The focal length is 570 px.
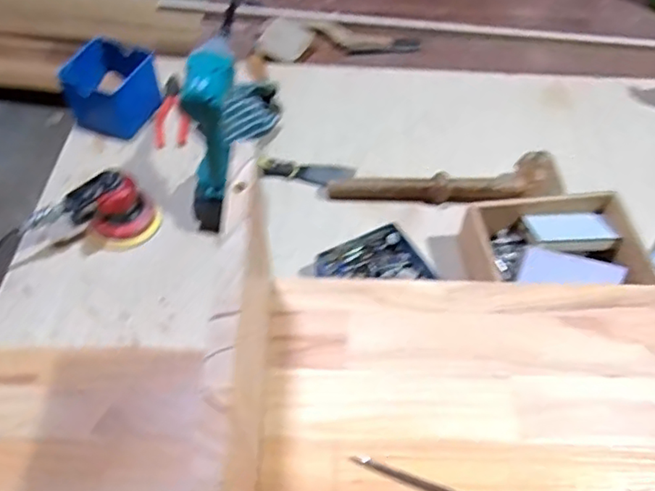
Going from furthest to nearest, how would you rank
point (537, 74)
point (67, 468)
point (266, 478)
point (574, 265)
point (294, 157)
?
point (537, 74), point (294, 157), point (574, 265), point (67, 468), point (266, 478)

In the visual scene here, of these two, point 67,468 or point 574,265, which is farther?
point 574,265

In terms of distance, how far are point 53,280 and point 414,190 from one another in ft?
1.83

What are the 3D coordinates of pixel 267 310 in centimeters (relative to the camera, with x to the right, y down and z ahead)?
(-5.7, 6.1, 53.0)

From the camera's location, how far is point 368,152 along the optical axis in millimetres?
987

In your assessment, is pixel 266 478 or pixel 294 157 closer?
pixel 266 478

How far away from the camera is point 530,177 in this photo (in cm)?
88.7

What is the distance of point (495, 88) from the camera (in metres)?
1.09

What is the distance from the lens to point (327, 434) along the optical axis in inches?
18.67

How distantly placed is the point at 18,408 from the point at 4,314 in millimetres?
188

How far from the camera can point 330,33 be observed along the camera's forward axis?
46.11 inches

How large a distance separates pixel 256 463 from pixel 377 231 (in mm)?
455

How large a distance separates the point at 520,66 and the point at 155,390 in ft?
2.96

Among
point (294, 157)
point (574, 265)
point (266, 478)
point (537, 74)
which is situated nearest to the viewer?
point (266, 478)

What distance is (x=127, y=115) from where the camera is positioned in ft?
3.26

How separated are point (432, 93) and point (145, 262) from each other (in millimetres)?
601

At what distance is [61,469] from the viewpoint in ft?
1.93

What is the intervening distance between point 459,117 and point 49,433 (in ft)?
2.70

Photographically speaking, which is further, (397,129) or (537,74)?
(537,74)

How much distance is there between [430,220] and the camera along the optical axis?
2.927 ft

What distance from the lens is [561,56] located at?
115.2 cm

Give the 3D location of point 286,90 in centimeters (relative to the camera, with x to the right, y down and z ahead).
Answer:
(-7.7, -28.3, 105.7)

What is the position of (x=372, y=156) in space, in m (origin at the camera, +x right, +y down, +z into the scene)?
(0.074, -0.149, 0.985)
